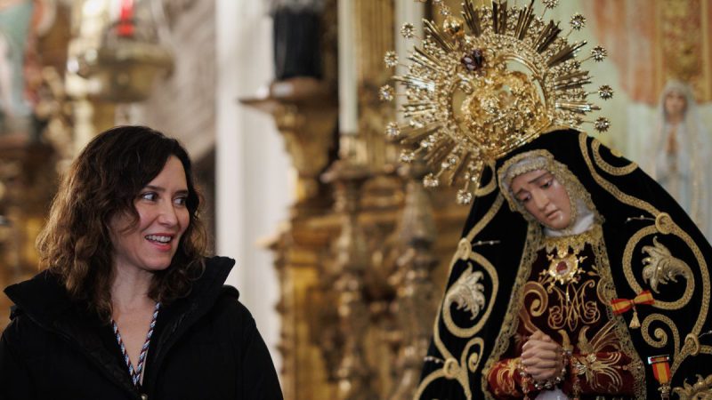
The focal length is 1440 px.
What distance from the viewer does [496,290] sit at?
491cm

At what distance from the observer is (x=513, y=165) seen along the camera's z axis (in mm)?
4695

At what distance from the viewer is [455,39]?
4.88 metres

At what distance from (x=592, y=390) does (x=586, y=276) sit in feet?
1.29

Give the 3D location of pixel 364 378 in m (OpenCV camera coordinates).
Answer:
(0.04, 0.93, 7.49)

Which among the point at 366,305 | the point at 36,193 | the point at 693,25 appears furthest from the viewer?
the point at 36,193

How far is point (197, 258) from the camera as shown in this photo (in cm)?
397

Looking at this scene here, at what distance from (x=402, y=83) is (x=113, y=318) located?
1595mm

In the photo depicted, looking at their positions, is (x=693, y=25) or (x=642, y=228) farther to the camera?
(x=693, y=25)

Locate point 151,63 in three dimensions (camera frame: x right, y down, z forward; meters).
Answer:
(-1.57, -1.05, 11.10)

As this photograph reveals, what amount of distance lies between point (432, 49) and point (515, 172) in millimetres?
558

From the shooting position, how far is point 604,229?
469cm

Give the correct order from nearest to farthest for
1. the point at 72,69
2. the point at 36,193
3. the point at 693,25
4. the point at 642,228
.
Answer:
the point at 642,228 → the point at 693,25 → the point at 72,69 → the point at 36,193

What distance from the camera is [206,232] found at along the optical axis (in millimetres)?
4062

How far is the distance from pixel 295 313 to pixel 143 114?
5953mm

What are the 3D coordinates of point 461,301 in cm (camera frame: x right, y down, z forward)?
(36, 35, 499)

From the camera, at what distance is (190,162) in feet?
13.3

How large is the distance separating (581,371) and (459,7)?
133 cm

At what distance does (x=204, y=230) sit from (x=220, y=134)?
6510 millimetres

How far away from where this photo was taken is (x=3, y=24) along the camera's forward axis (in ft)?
46.2

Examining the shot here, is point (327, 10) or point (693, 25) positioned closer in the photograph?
point (693, 25)

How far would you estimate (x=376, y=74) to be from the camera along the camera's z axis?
8.25m

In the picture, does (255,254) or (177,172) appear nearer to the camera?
(177,172)
